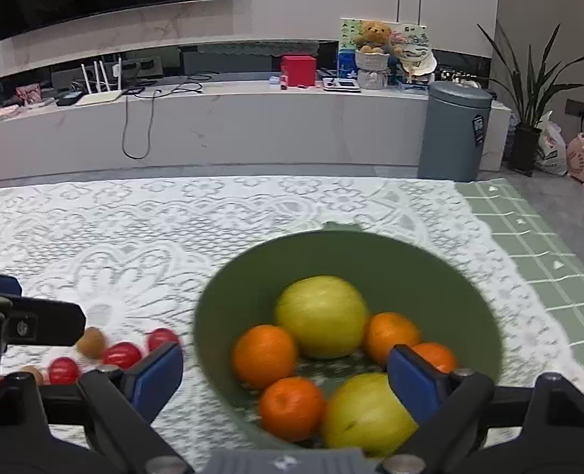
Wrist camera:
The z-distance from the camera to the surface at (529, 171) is 1.7 m.
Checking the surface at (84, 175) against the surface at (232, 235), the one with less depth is the surface at (232, 235).
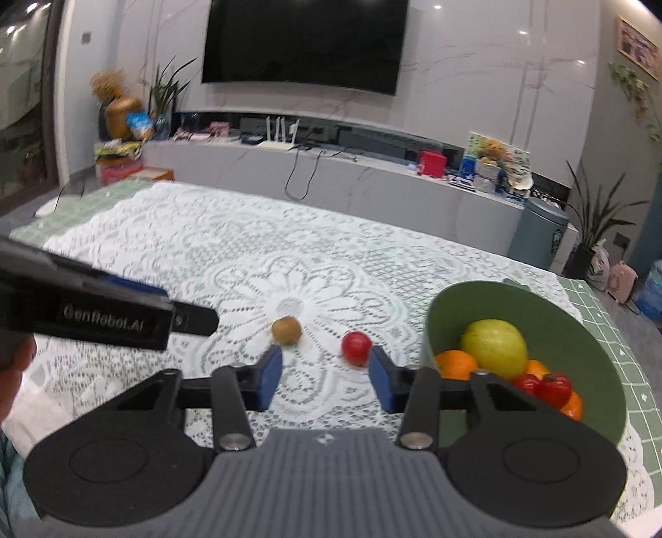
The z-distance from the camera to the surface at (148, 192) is 0.6 m.
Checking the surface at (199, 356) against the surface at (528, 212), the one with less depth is the surface at (199, 356).
